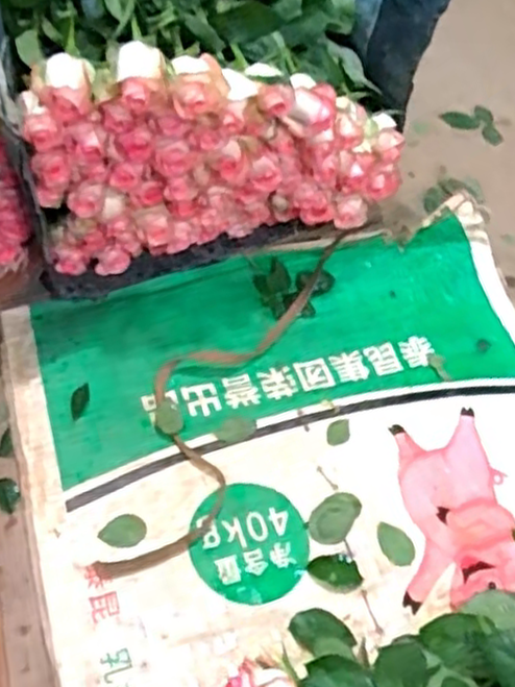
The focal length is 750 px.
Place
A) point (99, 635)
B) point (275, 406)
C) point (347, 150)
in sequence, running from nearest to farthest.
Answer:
point (99, 635), point (347, 150), point (275, 406)

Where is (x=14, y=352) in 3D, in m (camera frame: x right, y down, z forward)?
(-0.260, 0.010, 0.785)

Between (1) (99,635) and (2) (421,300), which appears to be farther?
(2) (421,300)

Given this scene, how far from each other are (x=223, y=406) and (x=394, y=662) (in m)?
0.291

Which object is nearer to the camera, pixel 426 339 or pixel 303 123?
pixel 303 123

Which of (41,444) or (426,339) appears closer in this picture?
(41,444)

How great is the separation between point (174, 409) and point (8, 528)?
0.197 metres

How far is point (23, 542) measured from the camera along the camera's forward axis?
690 mm

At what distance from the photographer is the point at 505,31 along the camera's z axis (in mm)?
1272

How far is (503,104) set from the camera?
1.176 meters

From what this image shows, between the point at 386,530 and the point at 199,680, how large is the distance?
222 millimetres

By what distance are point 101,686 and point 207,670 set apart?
87mm

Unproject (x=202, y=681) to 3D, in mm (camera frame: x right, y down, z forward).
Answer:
(-46, 275, 641)

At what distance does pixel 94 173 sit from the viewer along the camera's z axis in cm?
63.7

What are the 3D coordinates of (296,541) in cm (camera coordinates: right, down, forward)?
(3.5, 18.3, 72.2)

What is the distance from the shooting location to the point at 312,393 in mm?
817

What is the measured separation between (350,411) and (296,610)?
217mm

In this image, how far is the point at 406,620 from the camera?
697mm

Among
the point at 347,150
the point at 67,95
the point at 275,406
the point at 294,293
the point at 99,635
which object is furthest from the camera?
the point at 294,293

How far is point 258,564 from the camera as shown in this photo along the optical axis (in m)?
0.708

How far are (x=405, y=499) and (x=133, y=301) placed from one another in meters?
0.355

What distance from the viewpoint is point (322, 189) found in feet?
2.495

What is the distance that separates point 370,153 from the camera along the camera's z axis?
2.447 ft
